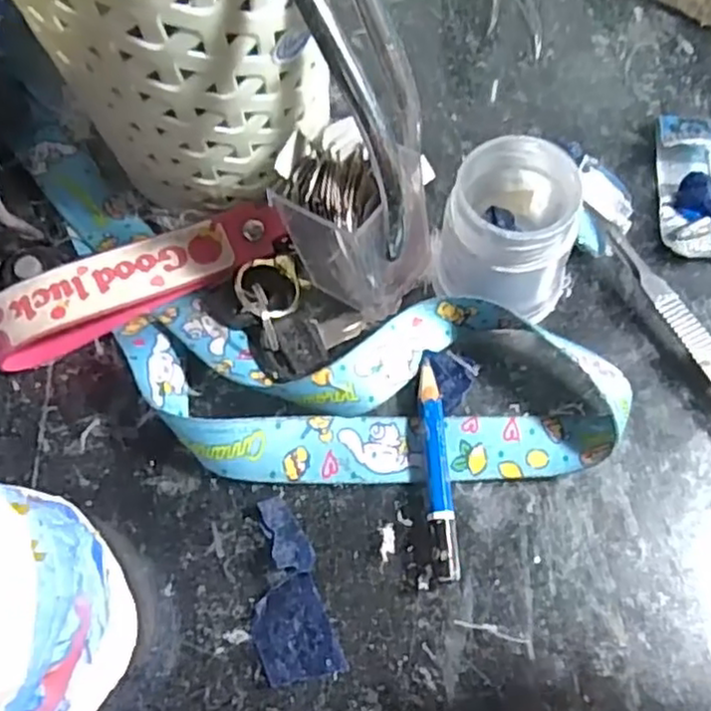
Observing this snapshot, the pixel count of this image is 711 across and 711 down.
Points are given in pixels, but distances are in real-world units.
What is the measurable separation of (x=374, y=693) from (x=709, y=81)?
0.259 m

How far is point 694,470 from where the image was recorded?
0.217m

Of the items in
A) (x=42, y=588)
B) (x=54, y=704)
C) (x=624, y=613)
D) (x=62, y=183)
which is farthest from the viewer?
(x=62, y=183)

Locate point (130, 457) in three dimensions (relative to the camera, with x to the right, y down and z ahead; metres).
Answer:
(-0.072, 0.033, 0.226)

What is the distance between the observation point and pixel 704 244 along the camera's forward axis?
9.71 inches

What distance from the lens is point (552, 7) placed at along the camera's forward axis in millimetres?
301

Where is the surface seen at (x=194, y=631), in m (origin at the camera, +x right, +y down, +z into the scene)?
(-0.046, 0.080, 0.204)

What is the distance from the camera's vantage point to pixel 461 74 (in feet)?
0.944

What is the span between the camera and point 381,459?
22.1 cm

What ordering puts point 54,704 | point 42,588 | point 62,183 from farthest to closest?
1. point 62,183
2. point 54,704
3. point 42,588

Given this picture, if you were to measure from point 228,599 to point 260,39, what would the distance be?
0.523 ft

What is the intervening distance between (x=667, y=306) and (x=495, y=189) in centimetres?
6.8

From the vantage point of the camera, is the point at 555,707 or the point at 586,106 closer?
the point at 555,707

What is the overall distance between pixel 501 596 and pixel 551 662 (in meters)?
0.021

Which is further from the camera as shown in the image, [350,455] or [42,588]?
[350,455]

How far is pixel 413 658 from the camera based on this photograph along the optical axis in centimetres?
19.9

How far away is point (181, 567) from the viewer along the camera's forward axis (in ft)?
0.695

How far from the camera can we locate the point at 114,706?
7.73 inches

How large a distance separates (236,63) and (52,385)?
0.403 ft

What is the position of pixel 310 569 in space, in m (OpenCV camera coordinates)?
(-0.013, 0.063, 0.208)

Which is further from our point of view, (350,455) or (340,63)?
(350,455)

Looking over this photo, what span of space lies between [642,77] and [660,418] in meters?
0.145

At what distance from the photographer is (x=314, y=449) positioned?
0.219m
